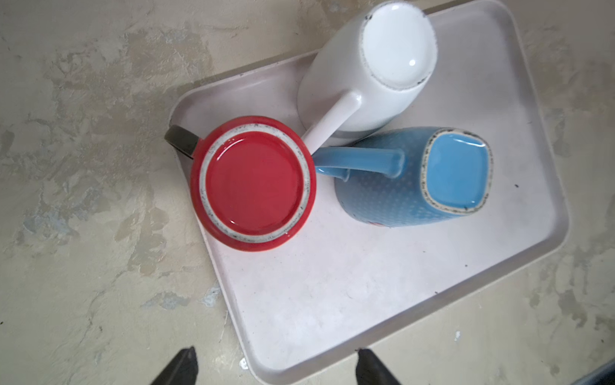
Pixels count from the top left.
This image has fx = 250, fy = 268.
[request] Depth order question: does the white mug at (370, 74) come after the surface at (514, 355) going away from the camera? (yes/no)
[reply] No
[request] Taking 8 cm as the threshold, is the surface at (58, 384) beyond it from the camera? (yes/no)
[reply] Yes
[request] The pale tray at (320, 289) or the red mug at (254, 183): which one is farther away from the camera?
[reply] The pale tray
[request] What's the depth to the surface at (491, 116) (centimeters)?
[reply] 29.6 cm
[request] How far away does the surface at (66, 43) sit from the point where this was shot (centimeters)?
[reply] 19.2 cm
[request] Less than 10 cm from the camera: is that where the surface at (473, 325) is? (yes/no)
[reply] No
